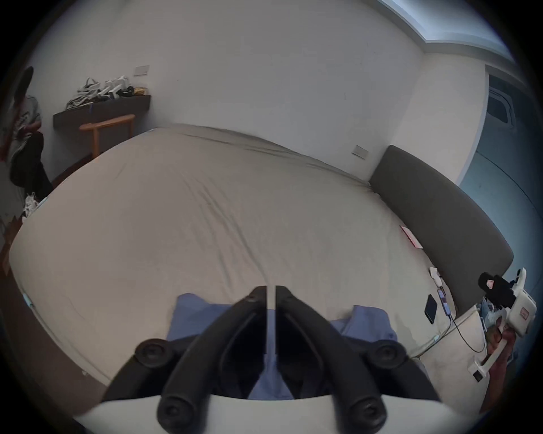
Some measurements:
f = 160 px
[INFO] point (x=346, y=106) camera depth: 1059 mm
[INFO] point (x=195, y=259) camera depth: 300 mm
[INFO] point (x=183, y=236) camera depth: 329 mm
